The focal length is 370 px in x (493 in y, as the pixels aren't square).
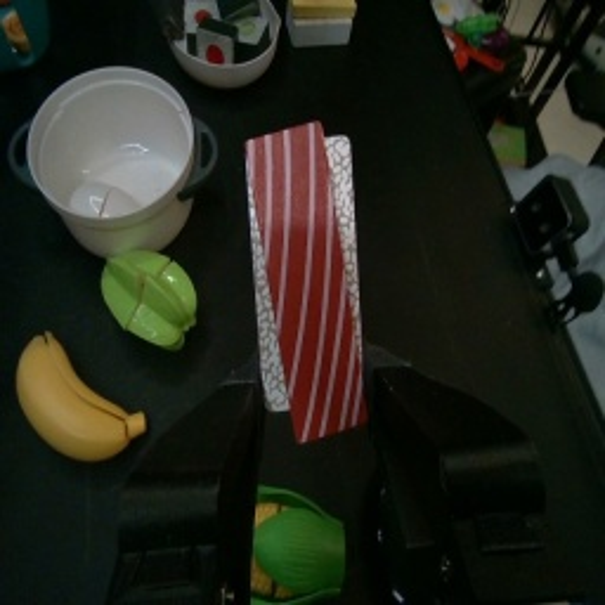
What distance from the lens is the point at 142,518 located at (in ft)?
0.226

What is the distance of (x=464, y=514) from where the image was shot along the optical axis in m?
0.072

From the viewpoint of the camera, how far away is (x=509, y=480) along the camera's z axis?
0.072 m

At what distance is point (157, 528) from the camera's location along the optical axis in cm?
6.9

